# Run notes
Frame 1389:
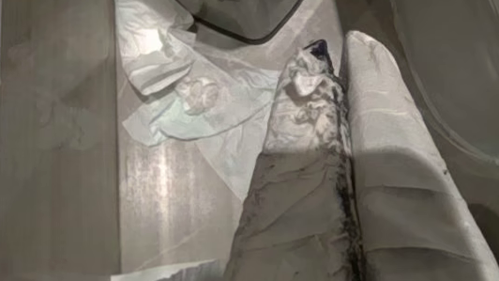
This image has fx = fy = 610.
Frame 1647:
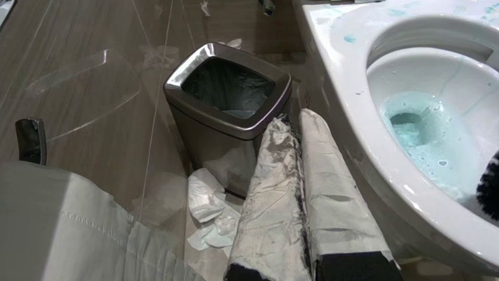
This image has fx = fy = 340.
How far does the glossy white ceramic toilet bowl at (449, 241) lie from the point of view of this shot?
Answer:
Around 366 mm.
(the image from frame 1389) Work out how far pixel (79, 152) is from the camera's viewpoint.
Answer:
Around 598 mm.
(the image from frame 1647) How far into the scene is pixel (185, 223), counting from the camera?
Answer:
Around 816 mm.
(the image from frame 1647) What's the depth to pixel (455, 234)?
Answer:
Around 359 mm.
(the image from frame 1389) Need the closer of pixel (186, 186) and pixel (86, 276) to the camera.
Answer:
Pixel (86, 276).
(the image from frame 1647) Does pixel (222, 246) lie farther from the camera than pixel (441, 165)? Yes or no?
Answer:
Yes.
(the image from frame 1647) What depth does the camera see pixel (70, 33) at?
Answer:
Around 387 mm.
